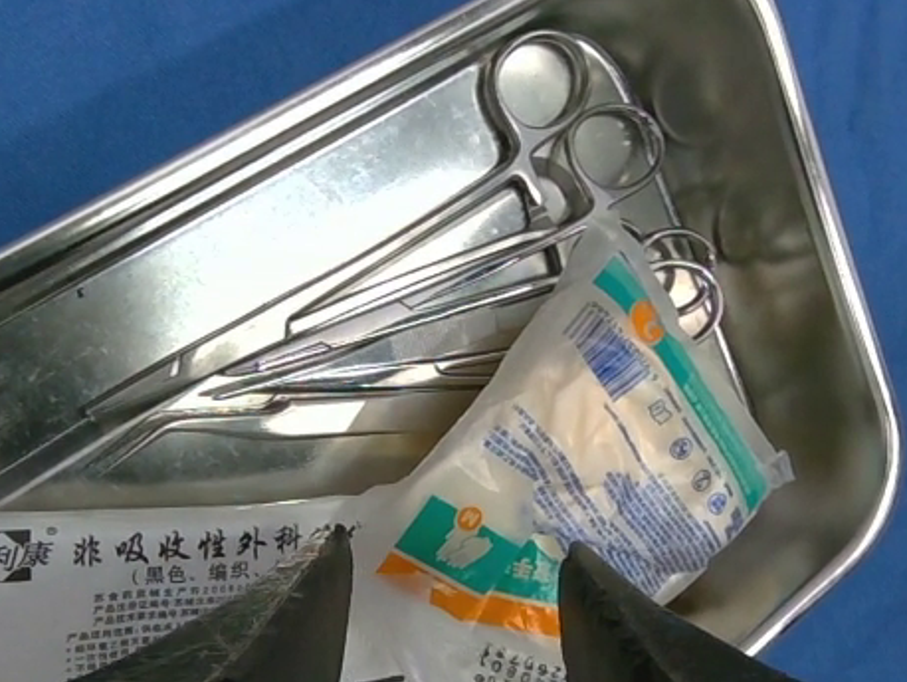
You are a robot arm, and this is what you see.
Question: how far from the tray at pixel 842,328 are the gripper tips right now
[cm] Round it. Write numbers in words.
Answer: Twelve centimetres.

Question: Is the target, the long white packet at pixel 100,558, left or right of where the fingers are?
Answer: Left.

